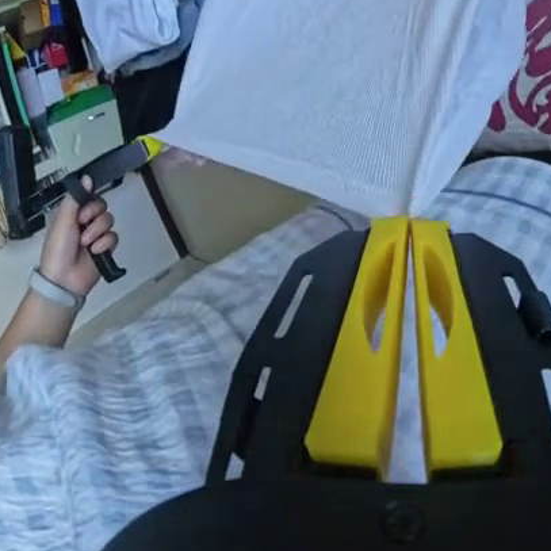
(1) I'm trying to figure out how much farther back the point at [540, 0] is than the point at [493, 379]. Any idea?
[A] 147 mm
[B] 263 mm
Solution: A
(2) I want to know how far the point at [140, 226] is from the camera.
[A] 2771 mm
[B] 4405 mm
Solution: A
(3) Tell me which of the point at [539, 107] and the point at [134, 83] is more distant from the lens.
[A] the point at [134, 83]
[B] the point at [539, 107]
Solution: A
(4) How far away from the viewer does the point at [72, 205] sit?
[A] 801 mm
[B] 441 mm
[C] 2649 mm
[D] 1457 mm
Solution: B
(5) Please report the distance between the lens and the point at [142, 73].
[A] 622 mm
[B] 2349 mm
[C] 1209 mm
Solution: A
